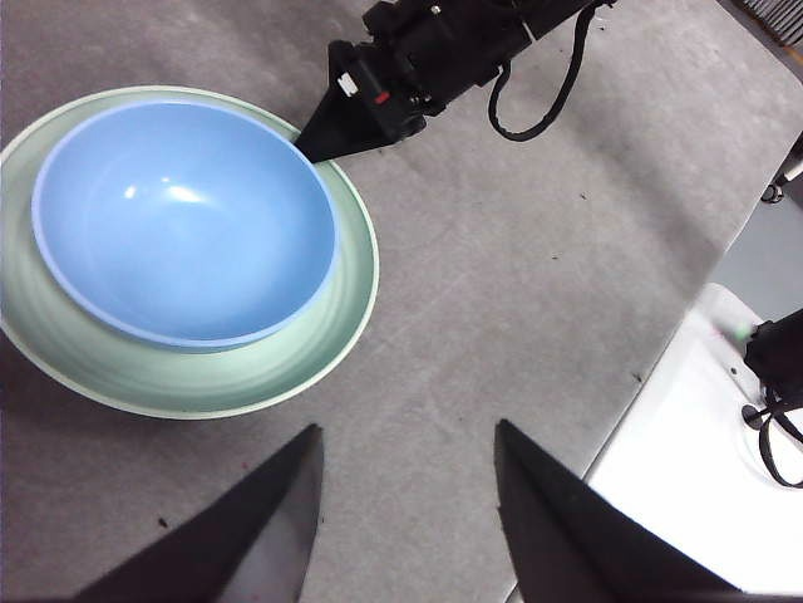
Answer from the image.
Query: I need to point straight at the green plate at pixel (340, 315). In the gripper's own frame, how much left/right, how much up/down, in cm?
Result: 3.9 cm left, 4.5 cm down
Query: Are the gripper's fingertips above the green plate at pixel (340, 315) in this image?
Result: no
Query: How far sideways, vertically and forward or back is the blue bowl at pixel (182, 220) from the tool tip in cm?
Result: 12.5 cm left, 0.4 cm up, 20.2 cm forward
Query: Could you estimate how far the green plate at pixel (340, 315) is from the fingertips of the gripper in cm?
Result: 19.3 cm
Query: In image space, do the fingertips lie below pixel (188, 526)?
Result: no
